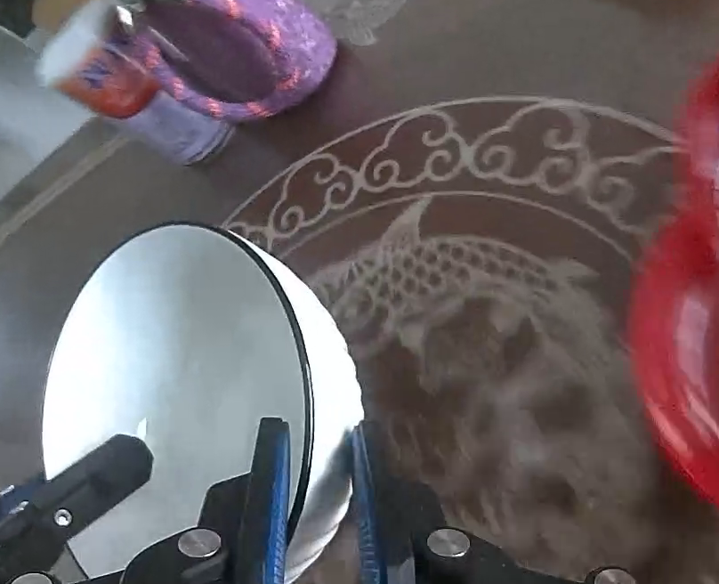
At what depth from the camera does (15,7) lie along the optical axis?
8.258 ft

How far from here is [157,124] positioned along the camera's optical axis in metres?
0.325

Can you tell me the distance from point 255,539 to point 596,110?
0.724 ft

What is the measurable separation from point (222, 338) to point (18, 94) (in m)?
3.477

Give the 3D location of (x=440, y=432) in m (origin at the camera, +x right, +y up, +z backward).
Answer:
(0.033, -0.056, -0.215)

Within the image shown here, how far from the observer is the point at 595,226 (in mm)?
206

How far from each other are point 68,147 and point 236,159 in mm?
299

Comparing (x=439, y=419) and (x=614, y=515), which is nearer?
(x=614, y=515)

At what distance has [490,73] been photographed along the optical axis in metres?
0.256

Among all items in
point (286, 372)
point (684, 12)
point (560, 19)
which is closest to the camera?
point (286, 372)

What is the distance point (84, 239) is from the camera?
1.391 feet

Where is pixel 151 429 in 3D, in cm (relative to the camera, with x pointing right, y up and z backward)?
(-6.9, -4.6, -17.1)

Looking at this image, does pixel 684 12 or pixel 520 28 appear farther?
pixel 520 28

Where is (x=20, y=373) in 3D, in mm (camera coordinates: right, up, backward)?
(-306, -74, -426)

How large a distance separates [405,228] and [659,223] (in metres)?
0.116

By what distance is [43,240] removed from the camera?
1.566ft

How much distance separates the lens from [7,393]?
16.98 inches

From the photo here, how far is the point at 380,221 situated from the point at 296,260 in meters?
0.051

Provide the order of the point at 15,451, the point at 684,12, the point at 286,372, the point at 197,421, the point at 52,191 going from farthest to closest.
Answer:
the point at 52,191 > the point at 15,451 > the point at 684,12 > the point at 197,421 > the point at 286,372

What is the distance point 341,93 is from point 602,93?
0.152 metres

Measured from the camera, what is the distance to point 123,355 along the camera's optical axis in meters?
0.176

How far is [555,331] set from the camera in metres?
0.203

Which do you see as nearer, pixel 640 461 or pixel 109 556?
pixel 109 556
